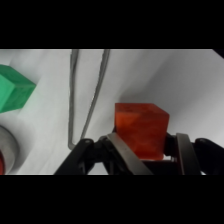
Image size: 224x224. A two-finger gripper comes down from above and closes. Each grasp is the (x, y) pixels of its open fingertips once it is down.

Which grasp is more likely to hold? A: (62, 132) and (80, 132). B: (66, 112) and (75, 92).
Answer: A

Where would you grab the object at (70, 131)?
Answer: [[63, 112], [80, 114]]

